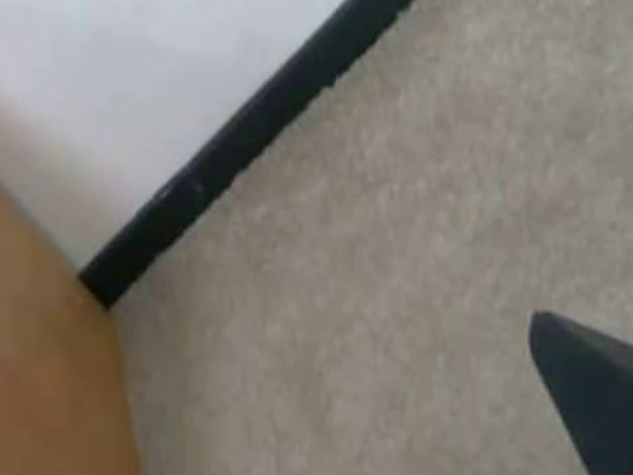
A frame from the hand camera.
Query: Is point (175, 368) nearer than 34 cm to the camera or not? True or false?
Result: false
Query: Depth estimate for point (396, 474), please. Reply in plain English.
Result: By my estimate, point (396, 474) is 54.5 cm from the camera.
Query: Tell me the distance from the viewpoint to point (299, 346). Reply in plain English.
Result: Measured from the camera, point (299, 346) is 64.1 cm away.
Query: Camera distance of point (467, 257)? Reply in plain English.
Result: Along the camera's viewing axis, point (467, 257) is 60.3 cm out.
